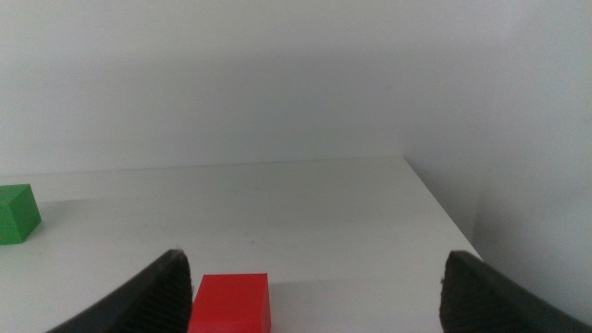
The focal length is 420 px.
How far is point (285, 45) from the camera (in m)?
0.603
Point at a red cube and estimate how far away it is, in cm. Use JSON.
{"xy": [231, 304], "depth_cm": 29.9}
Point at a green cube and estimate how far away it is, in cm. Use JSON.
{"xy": [19, 212], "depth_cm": 47.7}
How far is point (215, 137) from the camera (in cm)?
65.5
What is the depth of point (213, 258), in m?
0.438
